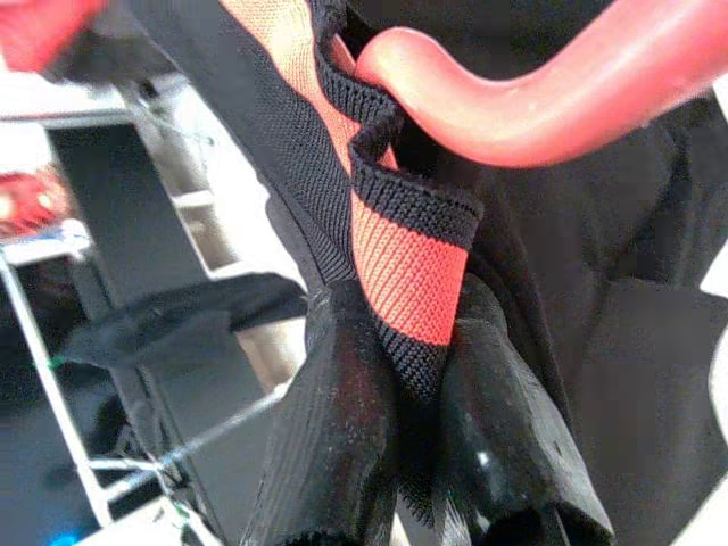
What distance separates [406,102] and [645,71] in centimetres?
3.2

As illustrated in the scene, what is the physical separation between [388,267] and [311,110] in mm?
45

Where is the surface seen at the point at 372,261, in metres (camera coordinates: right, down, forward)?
(0.001, -0.002, 0.064)

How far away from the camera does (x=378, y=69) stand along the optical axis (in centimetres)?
6.6

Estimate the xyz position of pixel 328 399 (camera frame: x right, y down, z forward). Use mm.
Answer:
(-5, 16, 57)

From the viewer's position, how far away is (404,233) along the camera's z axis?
6.0 cm

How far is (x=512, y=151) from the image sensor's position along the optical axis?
0.061 meters

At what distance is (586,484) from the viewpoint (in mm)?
56

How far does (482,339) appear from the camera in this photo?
6.6 centimetres

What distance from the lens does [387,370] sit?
0.207 feet

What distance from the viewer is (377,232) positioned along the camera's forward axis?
2.43 inches

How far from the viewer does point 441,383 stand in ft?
0.210

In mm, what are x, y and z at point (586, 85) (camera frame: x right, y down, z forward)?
(31, -26, 66)

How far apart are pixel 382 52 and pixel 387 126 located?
1.1cm

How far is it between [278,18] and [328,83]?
0.024m

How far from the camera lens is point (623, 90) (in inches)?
2.52

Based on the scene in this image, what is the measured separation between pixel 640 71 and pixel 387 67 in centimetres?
3.4

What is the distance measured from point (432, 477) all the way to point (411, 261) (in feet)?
0.101
